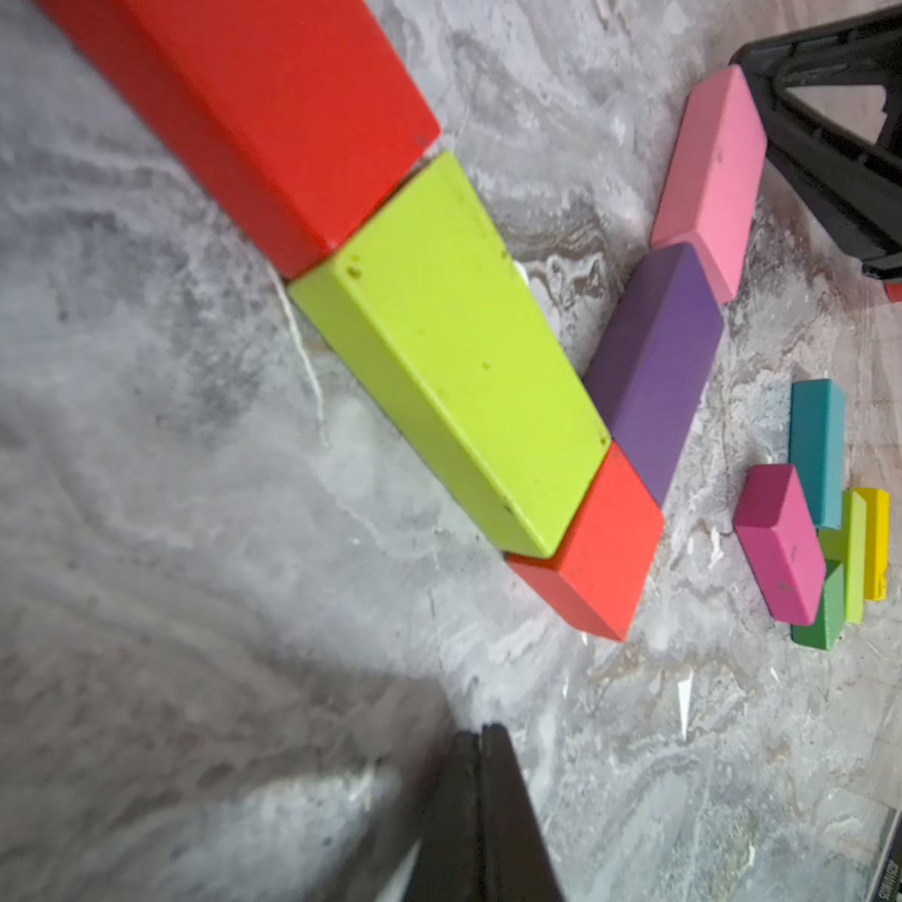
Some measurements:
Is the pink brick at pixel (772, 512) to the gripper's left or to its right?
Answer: Right.
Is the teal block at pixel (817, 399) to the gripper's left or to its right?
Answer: Right.
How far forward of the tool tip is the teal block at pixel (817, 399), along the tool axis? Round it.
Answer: 14 cm.
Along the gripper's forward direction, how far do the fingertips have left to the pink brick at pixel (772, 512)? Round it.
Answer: 9 cm.
